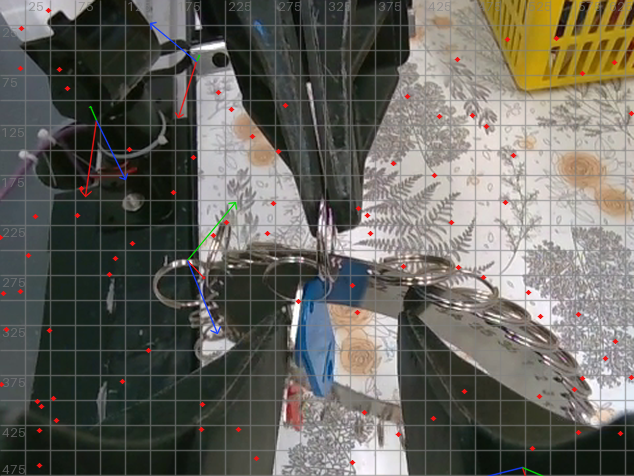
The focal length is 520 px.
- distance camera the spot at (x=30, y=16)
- 0.363 meters.
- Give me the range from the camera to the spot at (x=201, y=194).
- 0.470 meters.
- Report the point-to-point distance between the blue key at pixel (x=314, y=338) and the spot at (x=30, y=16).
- 0.332 meters.
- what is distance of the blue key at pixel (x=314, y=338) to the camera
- 0.160 meters.
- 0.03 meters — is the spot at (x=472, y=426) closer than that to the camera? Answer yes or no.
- No.
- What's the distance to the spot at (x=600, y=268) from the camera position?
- 0.386 meters.
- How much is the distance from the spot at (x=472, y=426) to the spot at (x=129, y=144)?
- 0.461 meters.
